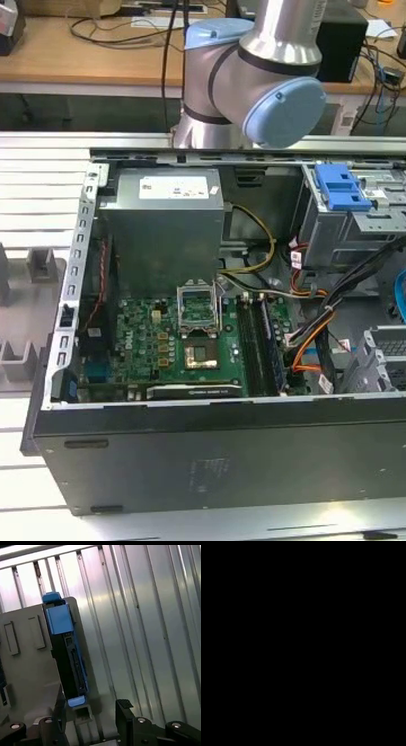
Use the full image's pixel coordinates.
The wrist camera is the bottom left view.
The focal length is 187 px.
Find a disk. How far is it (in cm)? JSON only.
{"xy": [67, 657], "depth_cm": 18.4}
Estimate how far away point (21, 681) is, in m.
0.333
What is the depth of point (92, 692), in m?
0.339
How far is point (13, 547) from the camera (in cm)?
33.0
